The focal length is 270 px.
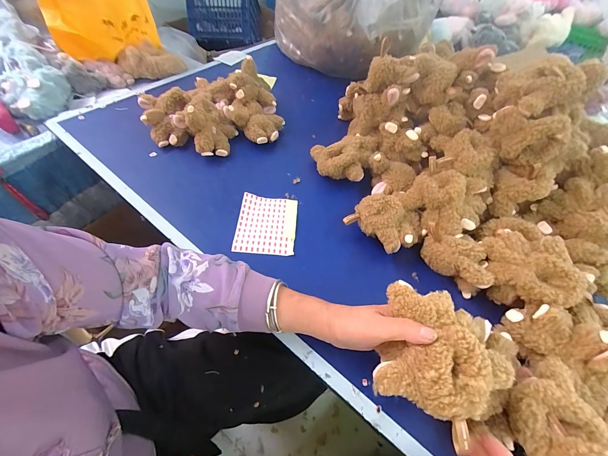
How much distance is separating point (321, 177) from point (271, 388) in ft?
1.263

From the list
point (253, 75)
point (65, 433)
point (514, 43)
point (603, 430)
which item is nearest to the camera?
point (65, 433)

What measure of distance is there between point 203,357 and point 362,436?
598 mm

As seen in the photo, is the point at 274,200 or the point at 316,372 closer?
the point at 316,372

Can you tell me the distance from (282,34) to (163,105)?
461 mm

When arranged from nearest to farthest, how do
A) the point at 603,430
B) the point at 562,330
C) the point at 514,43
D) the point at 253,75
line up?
1. the point at 603,430
2. the point at 562,330
3. the point at 253,75
4. the point at 514,43

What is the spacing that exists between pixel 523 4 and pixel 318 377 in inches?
54.86

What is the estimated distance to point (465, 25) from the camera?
1.002m

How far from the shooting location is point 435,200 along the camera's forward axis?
432 millimetres

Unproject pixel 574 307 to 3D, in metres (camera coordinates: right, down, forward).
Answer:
(0.361, 0.107, 0.367)

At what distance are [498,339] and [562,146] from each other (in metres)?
0.310

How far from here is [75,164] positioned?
0.615 m

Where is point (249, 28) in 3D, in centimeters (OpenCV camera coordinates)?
(-28.5, -103.2, 139.4)

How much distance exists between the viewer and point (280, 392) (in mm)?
423

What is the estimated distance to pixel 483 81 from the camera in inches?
20.48

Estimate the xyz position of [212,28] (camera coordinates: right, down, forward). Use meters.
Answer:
(-0.473, -1.028, 1.386)

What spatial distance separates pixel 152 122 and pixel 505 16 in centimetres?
126.4

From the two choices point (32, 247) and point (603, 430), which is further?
point (603, 430)

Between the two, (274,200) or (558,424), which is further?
(274,200)

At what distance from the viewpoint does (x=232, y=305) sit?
323 mm

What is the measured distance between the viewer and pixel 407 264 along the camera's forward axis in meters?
0.439

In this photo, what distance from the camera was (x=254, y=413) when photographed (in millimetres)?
448

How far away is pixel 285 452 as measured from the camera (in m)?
0.713
